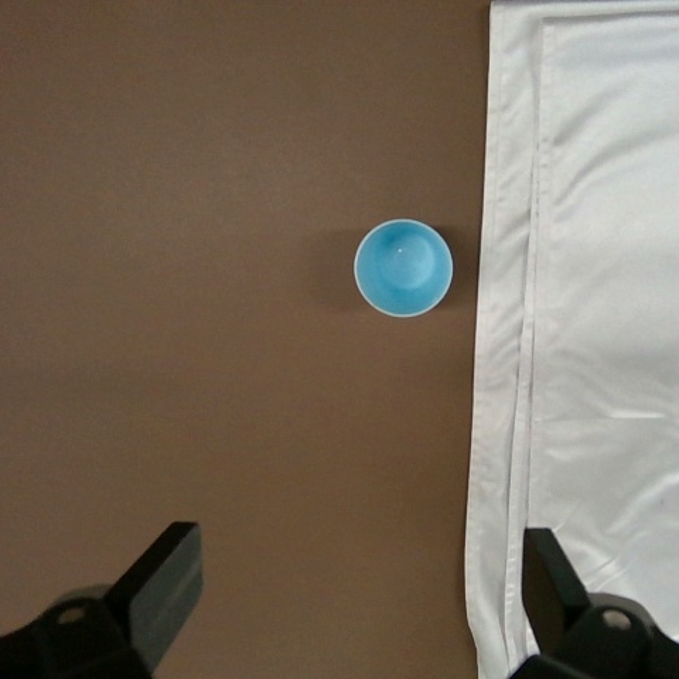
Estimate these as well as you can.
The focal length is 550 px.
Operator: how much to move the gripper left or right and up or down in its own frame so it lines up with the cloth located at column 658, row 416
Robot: 26.1 cm right, 3.8 cm down
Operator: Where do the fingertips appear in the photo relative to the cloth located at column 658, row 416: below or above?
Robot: below
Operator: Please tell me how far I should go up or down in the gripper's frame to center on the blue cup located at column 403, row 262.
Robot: 10.8 cm up
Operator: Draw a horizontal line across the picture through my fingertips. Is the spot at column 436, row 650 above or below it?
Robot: below
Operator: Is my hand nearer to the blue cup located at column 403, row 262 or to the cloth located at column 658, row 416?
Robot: the blue cup
